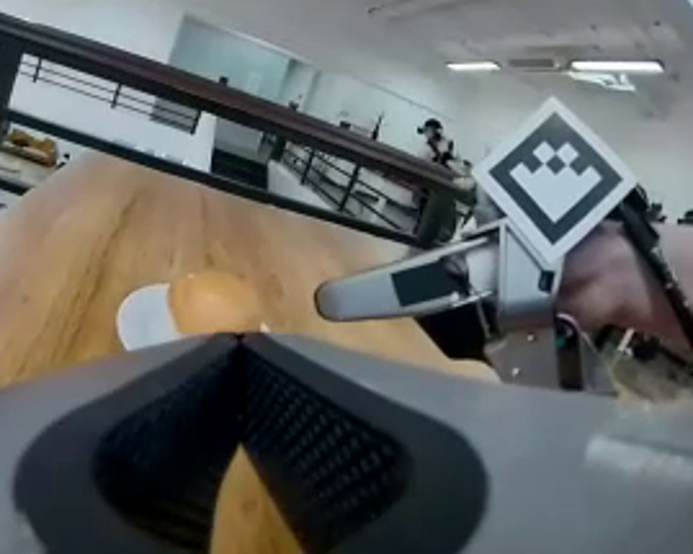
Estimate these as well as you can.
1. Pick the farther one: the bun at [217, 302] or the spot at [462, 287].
Looks like the bun at [217, 302].
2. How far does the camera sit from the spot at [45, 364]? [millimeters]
Maybe 238 millimeters.
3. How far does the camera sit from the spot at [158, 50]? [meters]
Estimated at 4.655 meters.
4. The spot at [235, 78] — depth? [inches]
The depth is 214.0 inches.
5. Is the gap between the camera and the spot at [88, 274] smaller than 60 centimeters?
Yep.
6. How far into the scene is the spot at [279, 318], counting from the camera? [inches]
18.6 inches from the camera.
